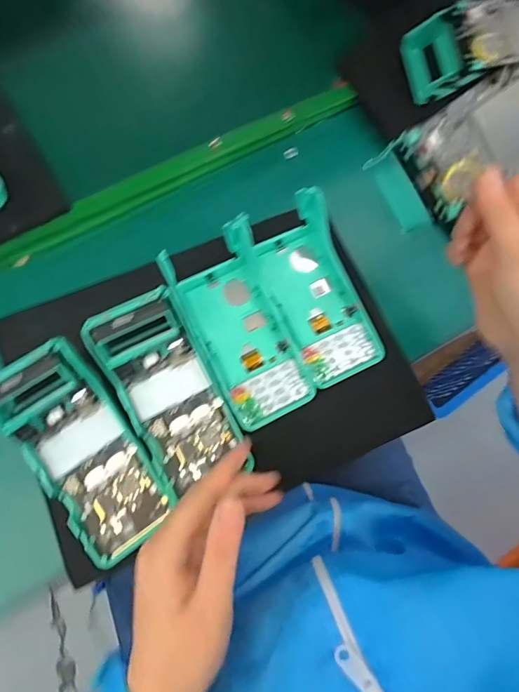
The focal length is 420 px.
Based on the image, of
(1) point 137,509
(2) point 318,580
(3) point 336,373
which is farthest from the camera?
(3) point 336,373

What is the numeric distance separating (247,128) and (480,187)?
258 mm

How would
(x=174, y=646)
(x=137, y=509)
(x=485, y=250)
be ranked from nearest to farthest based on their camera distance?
(x=174, y=646), (x=485, y=250), (x=137, y=509)

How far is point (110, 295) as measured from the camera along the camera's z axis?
0.438 meters

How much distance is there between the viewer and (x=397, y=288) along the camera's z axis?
1.657 ft

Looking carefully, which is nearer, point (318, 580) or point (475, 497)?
point (318, 580)

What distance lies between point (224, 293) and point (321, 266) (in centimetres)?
10.1

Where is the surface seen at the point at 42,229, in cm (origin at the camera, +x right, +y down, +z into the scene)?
(-21.3, -11.4, 41.1)

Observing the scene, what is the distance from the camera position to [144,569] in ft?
0.805

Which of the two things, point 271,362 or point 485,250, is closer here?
point 485,250

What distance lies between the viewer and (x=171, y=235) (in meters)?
0.463

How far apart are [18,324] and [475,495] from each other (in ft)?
1.719

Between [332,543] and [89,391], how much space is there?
0.802 ft

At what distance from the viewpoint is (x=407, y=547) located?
0.386 metres

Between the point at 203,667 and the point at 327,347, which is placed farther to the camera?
the point at 327,347

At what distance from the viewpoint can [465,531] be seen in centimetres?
50.9

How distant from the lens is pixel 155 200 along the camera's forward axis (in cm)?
44.7

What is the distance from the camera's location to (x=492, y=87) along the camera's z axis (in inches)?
11.07

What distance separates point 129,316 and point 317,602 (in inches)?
9.30

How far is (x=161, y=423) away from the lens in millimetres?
362

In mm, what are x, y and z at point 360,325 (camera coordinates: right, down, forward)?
(95, -19, 395)

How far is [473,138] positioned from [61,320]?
383 mm

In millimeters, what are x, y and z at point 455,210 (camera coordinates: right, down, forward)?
(146, -101, 313)
